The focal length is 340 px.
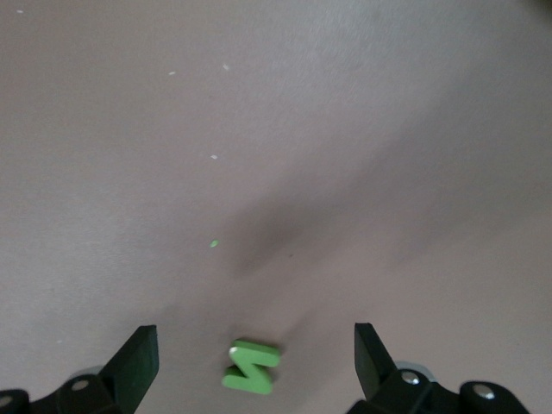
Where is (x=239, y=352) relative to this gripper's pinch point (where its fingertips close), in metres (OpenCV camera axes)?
(-0.014, 0.033, 0.049)

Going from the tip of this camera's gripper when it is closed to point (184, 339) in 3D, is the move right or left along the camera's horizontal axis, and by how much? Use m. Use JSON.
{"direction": "left", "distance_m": 0.051}

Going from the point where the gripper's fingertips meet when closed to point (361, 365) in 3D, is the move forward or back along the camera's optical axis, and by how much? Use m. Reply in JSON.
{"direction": "back", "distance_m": 0.030}

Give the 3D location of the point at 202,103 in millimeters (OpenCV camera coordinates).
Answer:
(-44, -61, 194)

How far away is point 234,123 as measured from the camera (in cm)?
19.7

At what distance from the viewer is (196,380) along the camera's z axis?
0.223 m

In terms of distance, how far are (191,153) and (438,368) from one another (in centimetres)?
21.6

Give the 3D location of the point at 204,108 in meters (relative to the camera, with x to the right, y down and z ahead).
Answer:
(-0.043, -0.059, 0.195)

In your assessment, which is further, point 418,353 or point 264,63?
point 418,353

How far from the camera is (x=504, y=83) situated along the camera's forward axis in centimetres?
19.7

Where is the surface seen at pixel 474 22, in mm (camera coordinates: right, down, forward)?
(114, -107, 191)

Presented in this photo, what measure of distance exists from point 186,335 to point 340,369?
105 mm

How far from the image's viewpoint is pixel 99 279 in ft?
0.687

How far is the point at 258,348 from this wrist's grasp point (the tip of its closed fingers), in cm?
6.1

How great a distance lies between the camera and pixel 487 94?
0.647 feet

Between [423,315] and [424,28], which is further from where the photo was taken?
[423,315]

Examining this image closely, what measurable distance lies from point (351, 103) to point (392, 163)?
0.142 feet

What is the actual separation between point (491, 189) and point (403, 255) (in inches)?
2.68

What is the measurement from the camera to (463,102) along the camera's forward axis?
19.8cm

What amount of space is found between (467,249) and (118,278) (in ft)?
0.730

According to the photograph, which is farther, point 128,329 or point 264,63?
point 128,329

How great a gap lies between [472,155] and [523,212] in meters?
0.051

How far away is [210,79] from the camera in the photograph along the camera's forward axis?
192 mm

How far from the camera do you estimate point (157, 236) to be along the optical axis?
206mm

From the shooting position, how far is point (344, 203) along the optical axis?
0.205 metres
